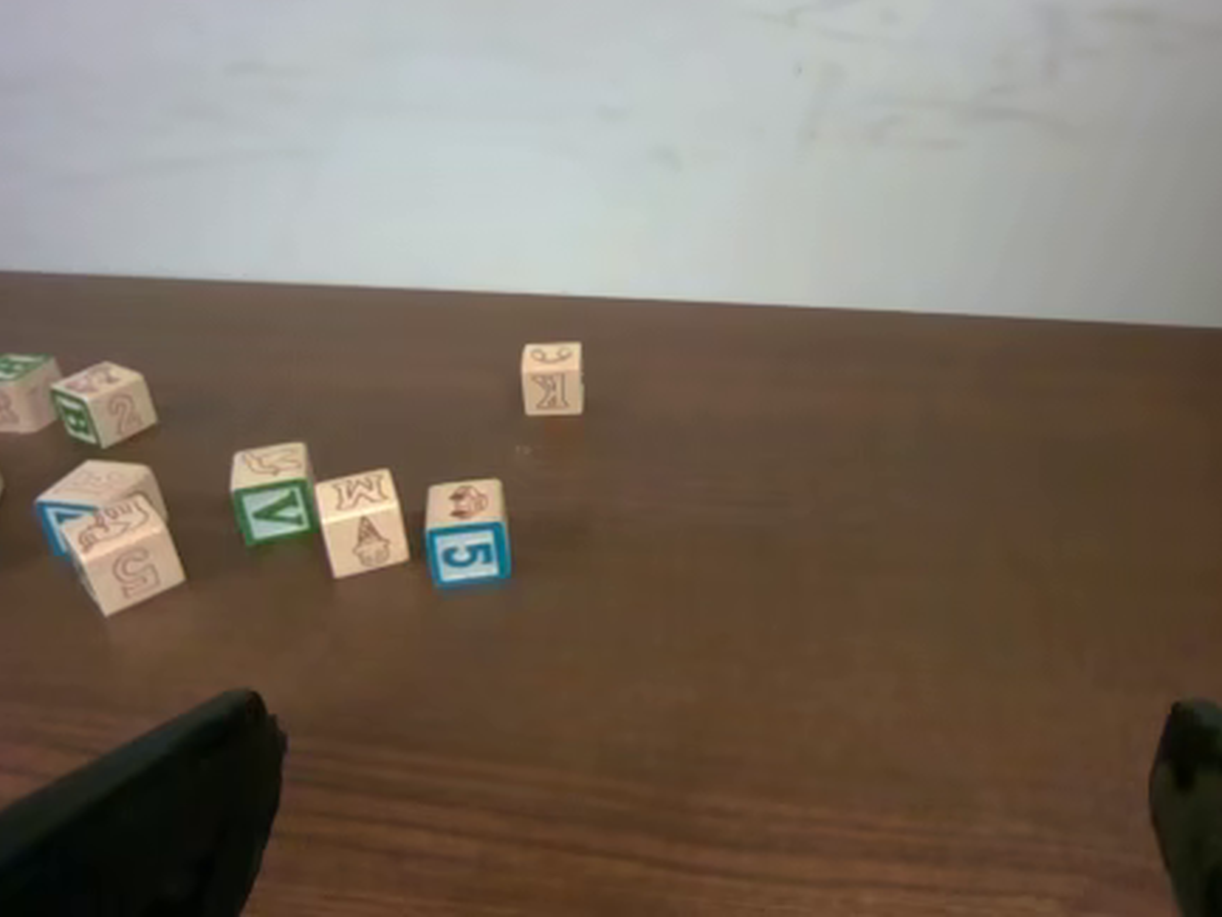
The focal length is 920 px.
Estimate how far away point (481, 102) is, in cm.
57.5
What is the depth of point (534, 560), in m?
0.387
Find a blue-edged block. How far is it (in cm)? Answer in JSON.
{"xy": [467, 548], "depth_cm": 36.3}
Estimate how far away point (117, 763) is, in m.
0.074
